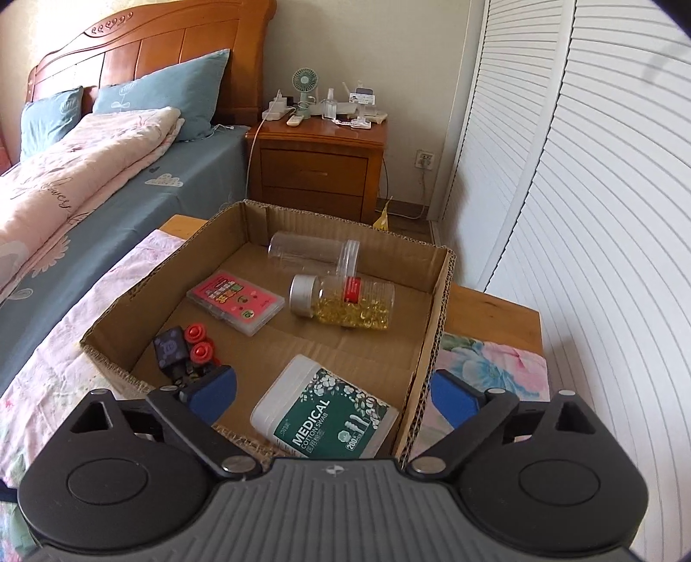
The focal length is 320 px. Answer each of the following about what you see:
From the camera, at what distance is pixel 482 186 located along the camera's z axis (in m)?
0.918

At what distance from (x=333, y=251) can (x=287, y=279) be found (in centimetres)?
6.6

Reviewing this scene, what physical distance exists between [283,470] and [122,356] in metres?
0.262

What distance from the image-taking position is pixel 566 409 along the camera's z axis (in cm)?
7.2

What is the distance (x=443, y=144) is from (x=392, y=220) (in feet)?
1.452

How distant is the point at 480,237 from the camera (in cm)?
89.4

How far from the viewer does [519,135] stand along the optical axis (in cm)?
61.9

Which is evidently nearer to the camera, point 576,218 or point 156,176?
point 576,218

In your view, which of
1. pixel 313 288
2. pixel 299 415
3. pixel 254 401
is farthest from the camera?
pixel 313 288

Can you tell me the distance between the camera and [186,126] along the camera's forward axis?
3.053 feet

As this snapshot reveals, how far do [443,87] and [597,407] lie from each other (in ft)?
4.240

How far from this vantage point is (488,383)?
0.908 ft

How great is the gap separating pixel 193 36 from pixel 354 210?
3.368ft

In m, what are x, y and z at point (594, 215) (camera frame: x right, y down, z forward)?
(0.372, -0.116, 0.335)

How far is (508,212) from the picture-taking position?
2.088 ft

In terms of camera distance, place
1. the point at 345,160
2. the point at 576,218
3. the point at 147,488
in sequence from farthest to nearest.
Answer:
the point at 345,160
the point at 576,218
the point at 147,488

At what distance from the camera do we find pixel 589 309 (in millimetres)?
339

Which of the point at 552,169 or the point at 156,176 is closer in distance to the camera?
the point at 552,169

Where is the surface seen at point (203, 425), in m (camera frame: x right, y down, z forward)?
(-0.032, 0.031, 0.069)

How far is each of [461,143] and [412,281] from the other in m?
1.134

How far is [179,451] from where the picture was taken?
55 millimetres

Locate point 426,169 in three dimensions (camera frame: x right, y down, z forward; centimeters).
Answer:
(42.9, -58.5, 135.7)

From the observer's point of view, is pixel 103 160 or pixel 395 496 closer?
pixel 395 496
